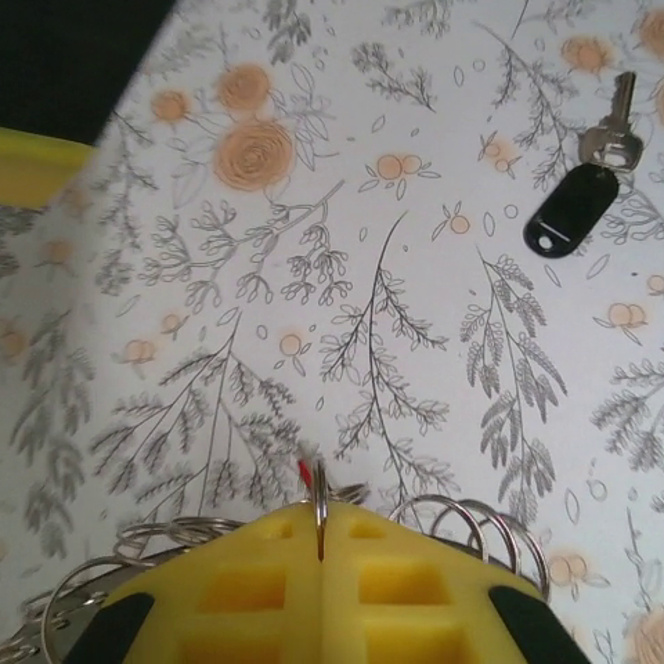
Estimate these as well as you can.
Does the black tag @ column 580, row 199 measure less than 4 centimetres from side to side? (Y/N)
Y.
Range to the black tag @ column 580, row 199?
22.6 centimetres.
